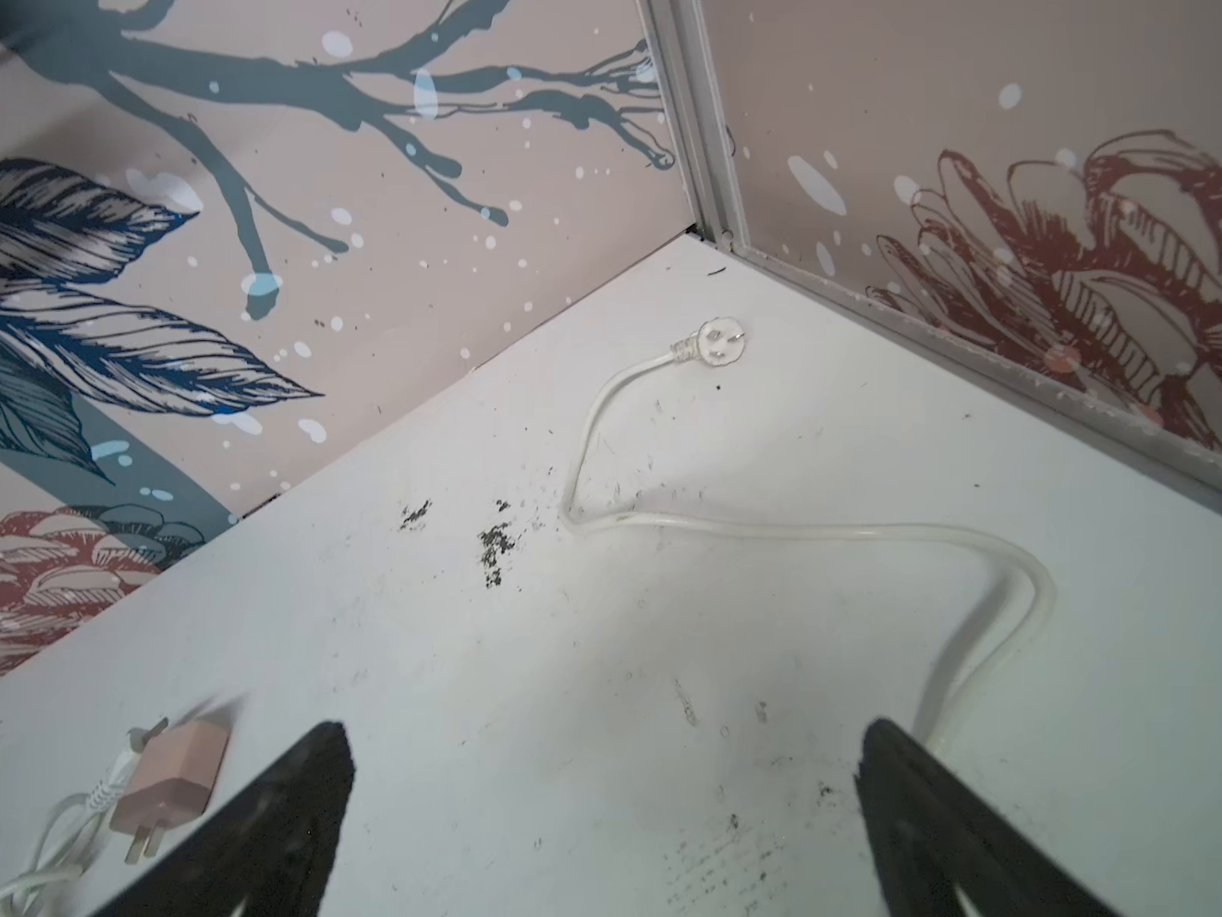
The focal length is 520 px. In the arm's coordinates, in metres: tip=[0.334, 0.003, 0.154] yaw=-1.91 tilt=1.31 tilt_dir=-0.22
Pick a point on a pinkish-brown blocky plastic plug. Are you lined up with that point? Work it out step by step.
Pinkish-brown blocky plastic plug: at (172, 781)
Spot straight below the gripper: (757, 884)
Gap right in the image: about -0.312 m
Gap up in the image: about 0.060 m
Image right, in the arm's axes = (cos(yaw), sin(yaw)) = (cos(-1.91), sin(-1.91)) = (-0.333, -0.943)
Image up, in the arm's axes = (-sin(yaw), cos(yaw)) = (0.943, -0.333)
Move = gap right * image right + gap up * image up = -0.312 * (-0.333, -0.943) + 0.060 * (0.943, -0.333) = (0.160, 0.274) m
Goal = tip + move = (0.334, 0.003) + (0.160, 0.274) = (0.494, 0.277) m
Length of the move = sqrt(0.160^2 + 0.274^2) = 0.317 m
Lined up (within 0.02 m)? 0.317 >= 0.02, so no
